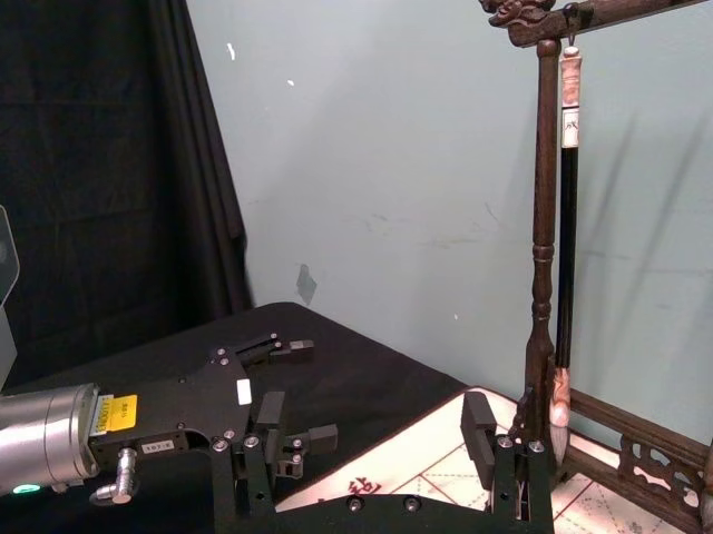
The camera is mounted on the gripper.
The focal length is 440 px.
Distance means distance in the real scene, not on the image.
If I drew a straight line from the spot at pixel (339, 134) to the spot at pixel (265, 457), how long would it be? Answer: The distance is about 520 millimetres.
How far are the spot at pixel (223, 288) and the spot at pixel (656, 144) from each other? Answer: Looks like 802 millimetres.
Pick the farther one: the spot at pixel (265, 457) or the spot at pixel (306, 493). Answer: the spot at pixel (306, 493)
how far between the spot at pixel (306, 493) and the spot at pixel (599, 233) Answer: roughly 331 millimetres
